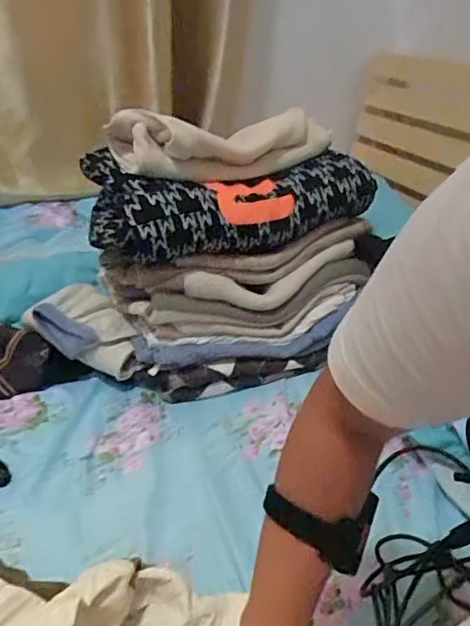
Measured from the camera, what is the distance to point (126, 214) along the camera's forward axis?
2.448 ft

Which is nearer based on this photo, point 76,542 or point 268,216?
point 76,542

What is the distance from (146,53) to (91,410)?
821 millimetres

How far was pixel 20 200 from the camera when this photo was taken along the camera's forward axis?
3.811 ft

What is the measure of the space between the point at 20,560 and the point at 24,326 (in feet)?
1.301

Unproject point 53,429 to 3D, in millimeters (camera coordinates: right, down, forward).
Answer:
(-249, 159, 798)

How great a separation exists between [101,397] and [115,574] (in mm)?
332

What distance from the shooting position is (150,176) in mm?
760

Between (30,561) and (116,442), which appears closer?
(30,561)

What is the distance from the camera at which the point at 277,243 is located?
0.846m

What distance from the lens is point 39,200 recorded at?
115.0 centimetres

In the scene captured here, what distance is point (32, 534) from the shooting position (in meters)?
0.660

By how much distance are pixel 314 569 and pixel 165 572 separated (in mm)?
173

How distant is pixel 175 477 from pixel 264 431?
0.135m

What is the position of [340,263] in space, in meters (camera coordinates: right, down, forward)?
(0.171, -0.080, 0.903)

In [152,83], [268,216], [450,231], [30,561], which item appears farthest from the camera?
[152,83]

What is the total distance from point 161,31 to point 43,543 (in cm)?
98.6

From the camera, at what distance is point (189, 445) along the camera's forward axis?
0.771m

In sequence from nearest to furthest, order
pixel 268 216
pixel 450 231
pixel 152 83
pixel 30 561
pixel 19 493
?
pixel 450 231, pixel 30 561, pixel 19 493, pixel 268 216, pixel 152 83

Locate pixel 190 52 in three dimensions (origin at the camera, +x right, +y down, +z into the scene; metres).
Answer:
(-0.094, -0.558, 1.188)

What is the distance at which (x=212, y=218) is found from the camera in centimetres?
76.6

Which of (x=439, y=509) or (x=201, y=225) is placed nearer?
(x=439, y=509)

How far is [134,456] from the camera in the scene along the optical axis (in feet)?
2.472
